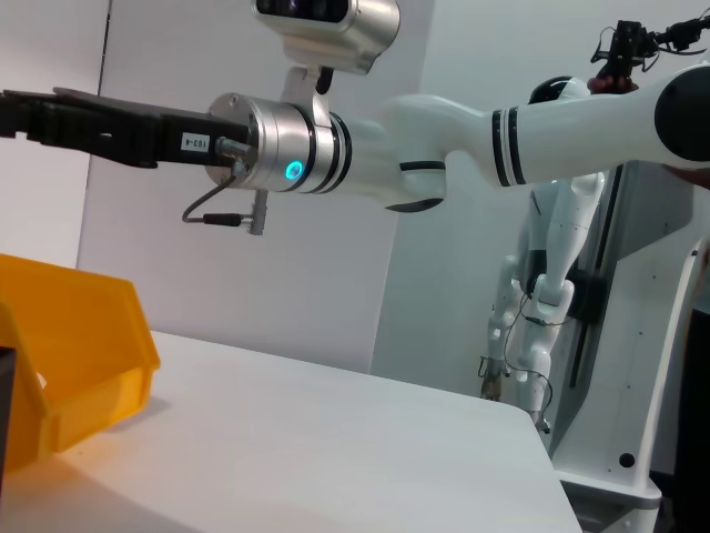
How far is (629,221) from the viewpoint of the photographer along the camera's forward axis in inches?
77.38

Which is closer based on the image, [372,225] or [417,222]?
[372,225]

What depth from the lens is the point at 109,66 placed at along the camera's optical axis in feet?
2.82

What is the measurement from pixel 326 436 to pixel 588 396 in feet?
5.14

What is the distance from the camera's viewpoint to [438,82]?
8.767ft

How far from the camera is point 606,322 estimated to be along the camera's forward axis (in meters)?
1.97

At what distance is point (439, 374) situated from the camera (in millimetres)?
2806

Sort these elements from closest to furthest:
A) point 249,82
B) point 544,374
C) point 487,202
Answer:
point 249,82
point 544,374
point 487,202

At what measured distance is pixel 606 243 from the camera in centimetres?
203.7

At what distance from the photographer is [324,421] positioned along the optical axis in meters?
0.65

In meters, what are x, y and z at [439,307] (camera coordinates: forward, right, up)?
(2.766, 0.378, -0.155)

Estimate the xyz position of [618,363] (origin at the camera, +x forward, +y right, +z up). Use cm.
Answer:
(196.8, 78.2, -27.3)

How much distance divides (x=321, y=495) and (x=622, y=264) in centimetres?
168.2

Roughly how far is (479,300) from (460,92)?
833 millimetres

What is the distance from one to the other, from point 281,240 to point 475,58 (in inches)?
80.11

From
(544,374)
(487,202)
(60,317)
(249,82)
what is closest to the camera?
(60,317)

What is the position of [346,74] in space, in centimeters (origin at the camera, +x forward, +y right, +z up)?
(84.4, -0.1, 24.2)

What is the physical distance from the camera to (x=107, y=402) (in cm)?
47.5

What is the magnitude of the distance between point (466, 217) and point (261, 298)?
1958 millimetres

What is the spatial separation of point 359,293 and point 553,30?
2.12 m

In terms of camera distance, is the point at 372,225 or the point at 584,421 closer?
the point at 372,225

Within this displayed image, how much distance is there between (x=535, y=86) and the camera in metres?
2.65

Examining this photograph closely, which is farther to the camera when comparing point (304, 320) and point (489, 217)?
point (489, 217)
